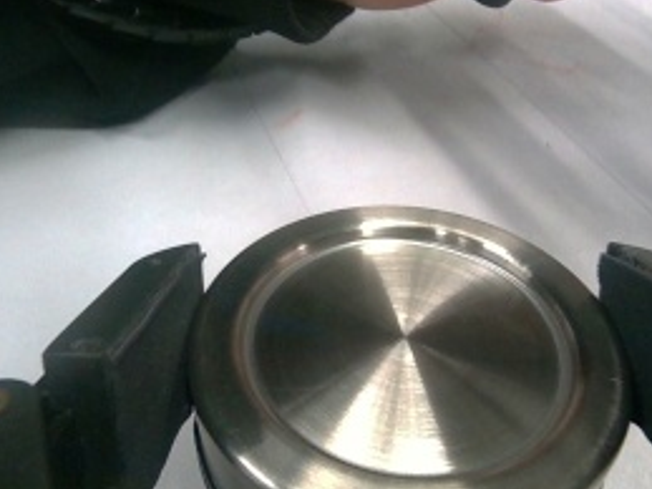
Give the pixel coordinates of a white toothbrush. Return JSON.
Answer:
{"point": null}
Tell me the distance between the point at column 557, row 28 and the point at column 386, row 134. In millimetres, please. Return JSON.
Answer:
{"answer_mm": 96}
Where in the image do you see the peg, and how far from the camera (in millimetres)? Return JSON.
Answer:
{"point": null, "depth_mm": null}
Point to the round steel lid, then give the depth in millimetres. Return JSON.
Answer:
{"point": [406, 381], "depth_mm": 75}
